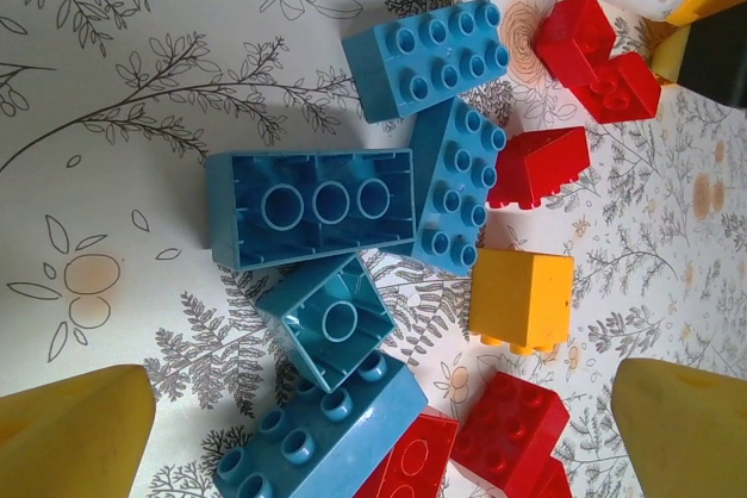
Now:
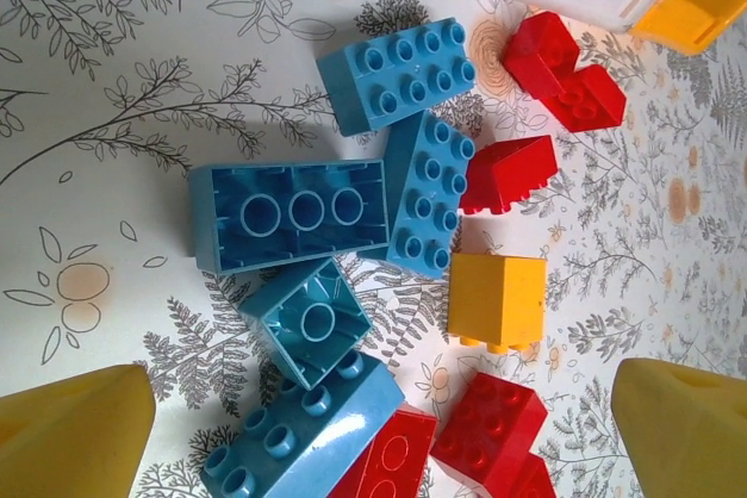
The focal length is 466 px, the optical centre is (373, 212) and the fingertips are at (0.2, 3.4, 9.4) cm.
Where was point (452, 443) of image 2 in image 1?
[470, 445]
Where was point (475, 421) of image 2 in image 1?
[495, 422]
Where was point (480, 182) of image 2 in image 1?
[509, 175]
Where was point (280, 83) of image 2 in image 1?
[303, 64]
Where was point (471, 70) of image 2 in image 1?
[504, 55]
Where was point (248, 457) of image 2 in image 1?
[264, 462]
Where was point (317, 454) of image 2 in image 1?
[337, 461]
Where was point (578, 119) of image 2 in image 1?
[608, 110]
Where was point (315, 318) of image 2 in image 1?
[336, 317]
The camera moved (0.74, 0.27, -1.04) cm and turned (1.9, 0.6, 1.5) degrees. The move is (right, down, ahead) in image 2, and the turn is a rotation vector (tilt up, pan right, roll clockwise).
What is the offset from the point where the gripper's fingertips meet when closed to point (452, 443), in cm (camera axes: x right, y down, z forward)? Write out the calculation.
In image 1: (470, 445)
Lens distortion: small
Corrected for the turn = (470, 445) rotated by (-1.9, -0.6, -1.5) degrees = (473, 461)
Shift in x = 473 − 452 = 21 px
Pixels from centre = 473 − 373 = 100 px
Depth = (focal length × move right − pixels from centre × move ahead) / shift = (466 × 0.74 − 100 × (-1.04)) / 21 = (344.84 − (-104)) / 21 = 448.84 / 21 = 21.4 cm
Right of the camera = (x − centre x) × depth / focal length = (452 − 373) × 21.4 / 466 = 3.6 cm
Down from the camera = (y − centre y) × depth / focal length = (443 − 212) × 21.4 / 466 = 10.6 cm
Offset = (right, down, depth) − fingertips = (3.6, 10.6, 21.4) − (0.2, 3.4, 9.4) = (3.4, 7.2, 12.0) cm
Between the fingers? no
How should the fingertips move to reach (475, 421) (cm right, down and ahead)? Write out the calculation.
In image 1: (495, 422)
Lens distortion: small
Corrected for the turn = (495, 422) rotated by (-1.9, -0.6, -1.5) degrees = (497, 437)
Shift in x = 497 − 475 = 22 px
Pixels from centre = 497 − 373 = 124 px
Depth = (focal length × move right − pixels from centre × move ahead) / shift = (466 × 0.74 − 124 × (-1.04)) / 22 = (344.84 − (-128.96)) / 22 = 473.8 / 22 = 21.5 cm
Right of the camera = (x − centre x) × depth / focal length = (475 − 373) × 21.5 / 466 = 4.7 cm
Down from the camera = (y − centre y) × depth / focal length = (421 − 212) × 21.5 / 466 = 9.6 cm
Offset = (right, down, depth) − fingertips = (4.7, 9.6, 21.5) − (0.2, 3.4, 9.4) = (4.5, 6.2, 12.1) cm
Between the fingers? no
